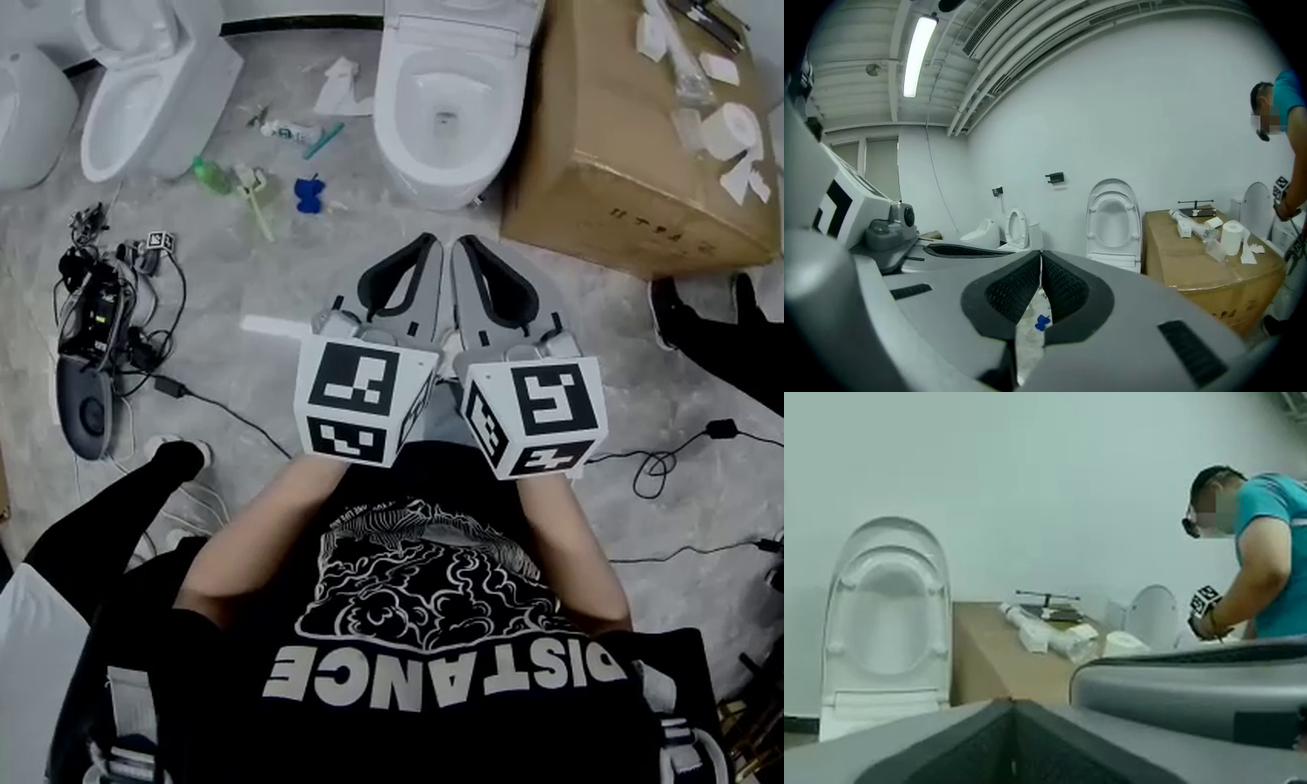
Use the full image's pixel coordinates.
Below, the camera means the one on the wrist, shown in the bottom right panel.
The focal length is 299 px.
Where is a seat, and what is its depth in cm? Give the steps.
Position in the image: (886, 616)
Edge pixels: (824, 628), (951, 628)
Apparent span = 951 - 824 = 127 px
True span ≈ 37.0 cm
Depth = focal length · true span / apparent span = 299 · 37.0 / 127 = 87.1 cm
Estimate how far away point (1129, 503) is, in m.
1.504
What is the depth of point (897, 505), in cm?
109.6
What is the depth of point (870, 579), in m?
0.838
